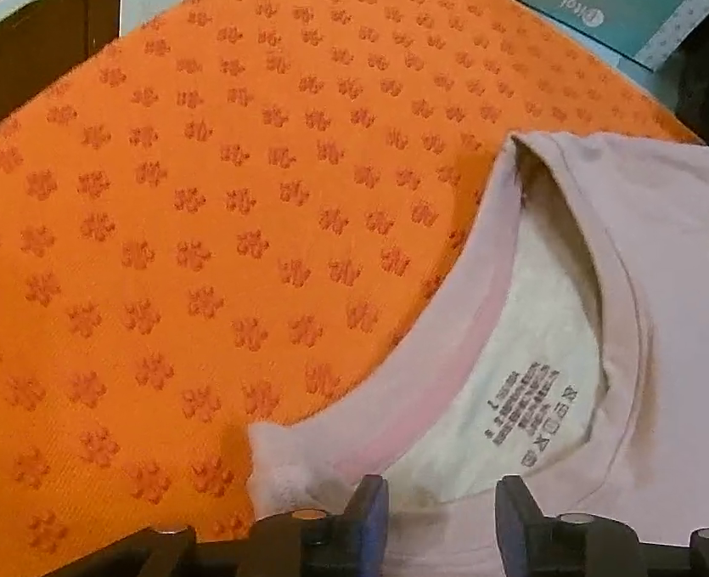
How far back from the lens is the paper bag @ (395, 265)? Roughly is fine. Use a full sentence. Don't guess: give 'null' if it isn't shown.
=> null
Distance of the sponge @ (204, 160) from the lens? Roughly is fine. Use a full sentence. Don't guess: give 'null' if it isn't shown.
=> null
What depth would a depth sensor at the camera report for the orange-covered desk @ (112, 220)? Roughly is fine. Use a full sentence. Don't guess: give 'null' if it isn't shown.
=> The orange-covered desk @ (112, 220) sits 20 centimeters from the camera.
